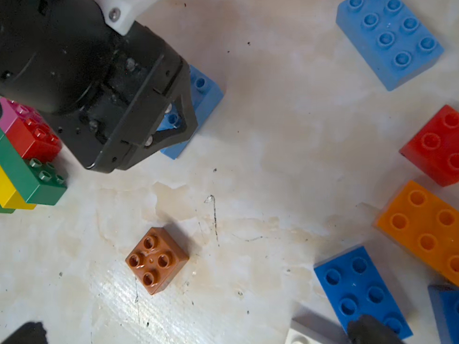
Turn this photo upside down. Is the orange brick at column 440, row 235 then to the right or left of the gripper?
left
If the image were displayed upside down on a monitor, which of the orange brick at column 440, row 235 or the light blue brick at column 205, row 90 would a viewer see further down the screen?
the light blue brick
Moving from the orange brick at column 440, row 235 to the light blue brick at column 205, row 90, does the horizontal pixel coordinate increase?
no
